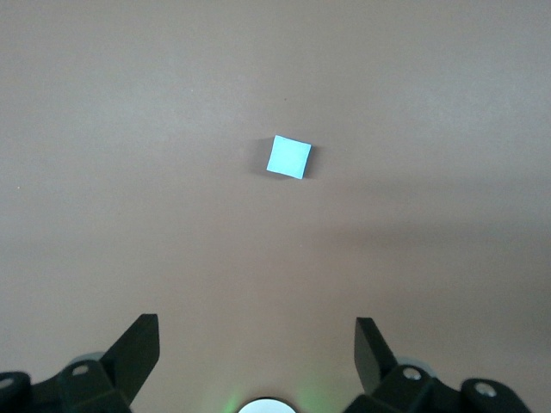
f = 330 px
**Question:** For this image, determine the depth of the light blue block.
[A] 54.9 cm [B] 26.2 cm [C] 5.9 cm [D] 12.5 cm
**Answer:** [A]

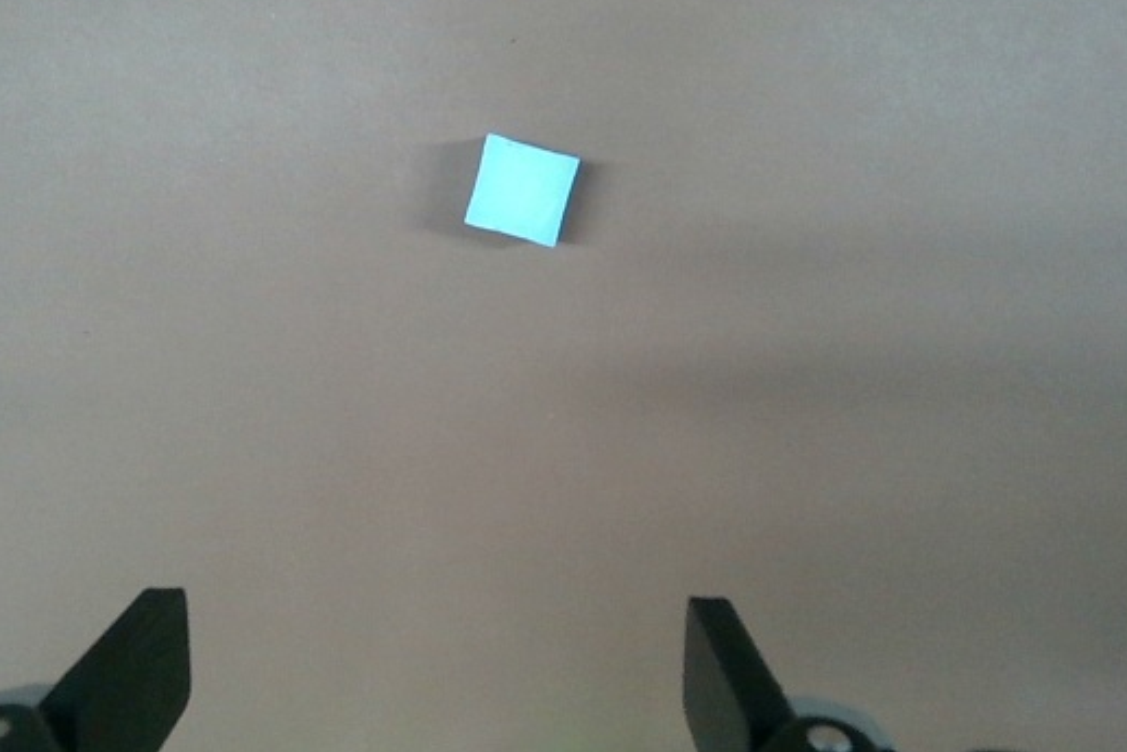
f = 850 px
**Question:** For this image, determine the depth of the light blue block.
[A] 54.1 cm [B] 32.7 cm
**Answer:** [A]

